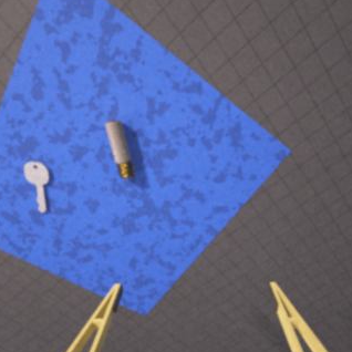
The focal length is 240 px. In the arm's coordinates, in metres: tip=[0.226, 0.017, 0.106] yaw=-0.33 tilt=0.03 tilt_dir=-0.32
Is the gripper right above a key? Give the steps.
Key: pixel (38, 179)
Where the gripper would land: (191, 213)
Error right in the image ≈ -0.147 m
Error up in the image ≈ 0.043 m
Image right, in the arm's axes = (cos(yaw), sin(yaw)) = (cos(-0.33), sin(-0.33)) = (0.946, -0.324)
Image up, in the arm's axes = (-sin(yaw), cos(yaw)) = (0.324, 0.946)
Move = error right × image right + error up × image up = -0.147 × (0.946, -0.324) + 0.043 × (0.324, 0.946) = (-0.125, 0.088) m
Goal = tip + move = (0.226, 0.017) + (-0.125, 0.088) = (0.101, 0.105) m
Distance to move = √((-0.125)² + 0.088²) = 0.153 m
Lined up (within 0.02 m)? 0.153 ≥ 0.02, so no
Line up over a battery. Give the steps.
Battery: pixel (120, 148)
Where the gripper would land: (191, 213)
Error right in the image ≈ -0.061 m
Error up in the image ≈ 0.072 m
Image right, in the arm's axes = (cos(yaw), sin(yaw)) = (cos(-0.33), sin(-0.33)) = (0.946, -0.324)
Image up, in the arm's axes = (-sin(yaw), cos(yaw)) = (0.324, 0.946)
Move = error right × image right + error up × image up = -0.061 × (0.946, -0.324) + 0.072 × (0.324, 0.946) = (-0.034, 0.088) m
Goal = tip + move = (0.226, 0.017) + (-0.034, 0.088) = (0.192, 0.105) m
Distance to move = √((-0.034)² + 0.088²) = 0.094 m
Lined up before moving (within 0.02 m)? 0.094 ≥ 0.02, so no
